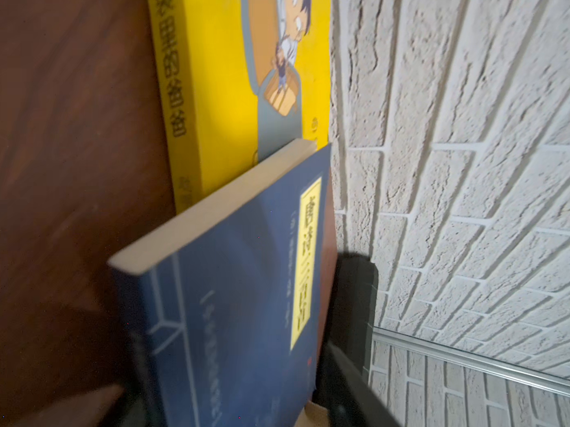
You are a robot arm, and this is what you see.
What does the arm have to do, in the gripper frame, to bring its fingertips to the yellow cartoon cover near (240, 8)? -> Left by 0.3 cm, up by 10.1 cm, forward by 4.7 cm
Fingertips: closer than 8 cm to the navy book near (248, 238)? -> Yes
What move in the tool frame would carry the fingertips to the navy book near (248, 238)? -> Left by 0.1 cm, up by 3.8 cm, forward by 1.1 cm
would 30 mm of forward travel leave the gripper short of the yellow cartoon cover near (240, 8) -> Yes
